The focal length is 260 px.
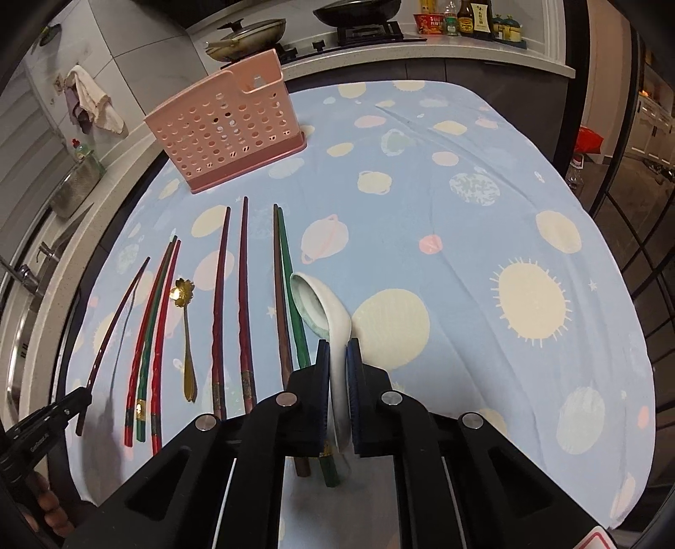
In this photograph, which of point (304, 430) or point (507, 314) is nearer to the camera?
point (304, 430)

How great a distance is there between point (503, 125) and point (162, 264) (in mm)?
492

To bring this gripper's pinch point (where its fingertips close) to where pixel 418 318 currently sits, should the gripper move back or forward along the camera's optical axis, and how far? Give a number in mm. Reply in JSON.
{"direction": "forward", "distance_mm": 33}

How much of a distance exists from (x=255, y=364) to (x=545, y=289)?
21.7 centimetres

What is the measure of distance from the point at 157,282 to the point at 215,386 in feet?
0.519

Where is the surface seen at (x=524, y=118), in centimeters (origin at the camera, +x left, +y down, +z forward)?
(-64.3, -57.4, 59.8)

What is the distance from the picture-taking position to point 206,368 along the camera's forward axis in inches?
6.94

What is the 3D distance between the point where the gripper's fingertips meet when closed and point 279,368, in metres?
0.058

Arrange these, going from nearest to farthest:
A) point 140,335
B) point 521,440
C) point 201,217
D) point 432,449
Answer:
point 432,449
point 521,440
point 140,335
point 201,217

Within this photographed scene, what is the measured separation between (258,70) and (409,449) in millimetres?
388

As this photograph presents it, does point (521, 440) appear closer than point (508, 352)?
Yes

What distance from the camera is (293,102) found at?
1.347 feet

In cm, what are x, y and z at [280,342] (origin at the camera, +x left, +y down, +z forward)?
(4.0, 4.1, 17.5)

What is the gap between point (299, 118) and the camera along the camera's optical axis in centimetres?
38.8

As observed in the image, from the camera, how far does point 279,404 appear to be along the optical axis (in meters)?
0.070

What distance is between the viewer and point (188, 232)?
0.276 m

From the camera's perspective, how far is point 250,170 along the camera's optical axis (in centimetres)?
31.5

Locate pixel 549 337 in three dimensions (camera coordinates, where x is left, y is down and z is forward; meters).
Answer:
(-0.141, 0.036, 0.131)

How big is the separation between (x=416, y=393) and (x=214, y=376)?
141mm

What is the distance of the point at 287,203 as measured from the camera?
25.4 cm

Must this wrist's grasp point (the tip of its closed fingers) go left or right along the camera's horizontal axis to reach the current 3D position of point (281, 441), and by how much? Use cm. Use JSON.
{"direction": "left", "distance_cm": 1.6}

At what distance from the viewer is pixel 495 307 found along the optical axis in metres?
0.153

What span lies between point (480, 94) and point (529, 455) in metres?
0.894

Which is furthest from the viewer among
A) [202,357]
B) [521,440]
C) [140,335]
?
[140,335]

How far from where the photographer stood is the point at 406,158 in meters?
0.255

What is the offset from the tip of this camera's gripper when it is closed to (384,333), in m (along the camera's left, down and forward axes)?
(-0.027, -0.005, 0.034)

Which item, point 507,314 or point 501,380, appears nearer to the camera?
point 501,380
